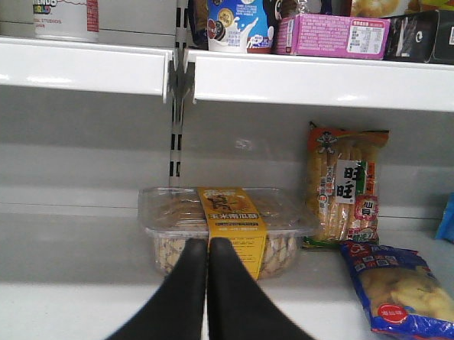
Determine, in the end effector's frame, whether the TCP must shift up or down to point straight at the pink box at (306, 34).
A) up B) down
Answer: A
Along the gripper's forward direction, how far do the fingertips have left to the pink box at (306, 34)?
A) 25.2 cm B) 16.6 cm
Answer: A
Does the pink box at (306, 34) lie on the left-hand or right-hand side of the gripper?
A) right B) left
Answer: A
